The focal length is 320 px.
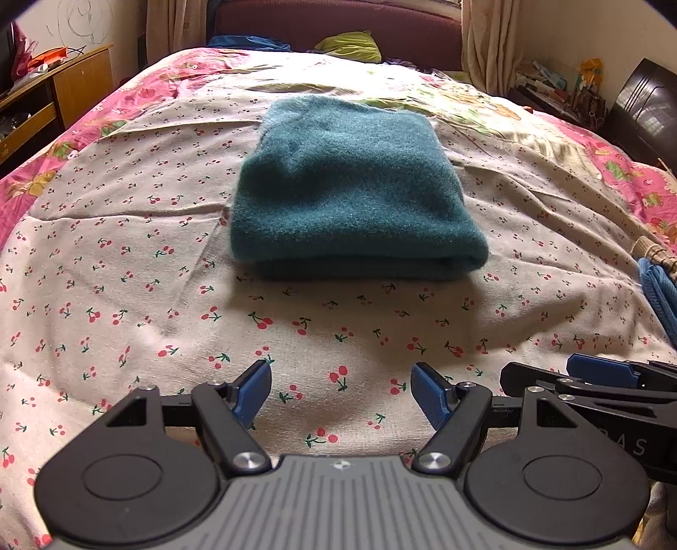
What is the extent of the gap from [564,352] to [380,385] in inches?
7.89

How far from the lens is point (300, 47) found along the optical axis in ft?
5.004

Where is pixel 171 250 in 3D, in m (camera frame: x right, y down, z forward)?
(-0.155, -0.040, 0.255)

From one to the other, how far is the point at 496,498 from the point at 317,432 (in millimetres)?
148

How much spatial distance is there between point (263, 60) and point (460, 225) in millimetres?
970

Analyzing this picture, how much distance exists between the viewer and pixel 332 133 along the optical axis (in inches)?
11.40

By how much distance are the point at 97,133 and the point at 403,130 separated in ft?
1.864

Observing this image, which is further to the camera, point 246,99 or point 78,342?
point 246,99

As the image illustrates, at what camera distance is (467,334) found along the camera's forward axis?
0.850 feet

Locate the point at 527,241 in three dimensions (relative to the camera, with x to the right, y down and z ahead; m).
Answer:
(0.235, -0.068, 0.345)

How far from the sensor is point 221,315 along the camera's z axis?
0.207 meters

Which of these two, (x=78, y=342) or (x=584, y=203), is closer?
(x=78, y=342)

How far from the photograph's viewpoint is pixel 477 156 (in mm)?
492

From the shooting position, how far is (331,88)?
575 millimetres

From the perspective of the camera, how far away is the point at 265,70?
71.5 cm

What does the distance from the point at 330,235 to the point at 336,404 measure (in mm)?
119

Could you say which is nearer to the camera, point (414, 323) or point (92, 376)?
point (92, 376)

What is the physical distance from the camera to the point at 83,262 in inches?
9.15

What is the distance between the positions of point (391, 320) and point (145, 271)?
0.713 ft

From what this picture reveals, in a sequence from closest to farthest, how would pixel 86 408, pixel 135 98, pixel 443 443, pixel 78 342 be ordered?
pixel 443 443 → pixel 86 408 → pixel 78 342 → pixel 135 98

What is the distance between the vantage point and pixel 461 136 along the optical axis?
514 mm

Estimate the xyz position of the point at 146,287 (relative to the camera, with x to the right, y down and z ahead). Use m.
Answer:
(-0.165, -0.006, 0.230)

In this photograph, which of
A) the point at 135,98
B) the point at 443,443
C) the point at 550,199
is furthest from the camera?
the point at 135,98
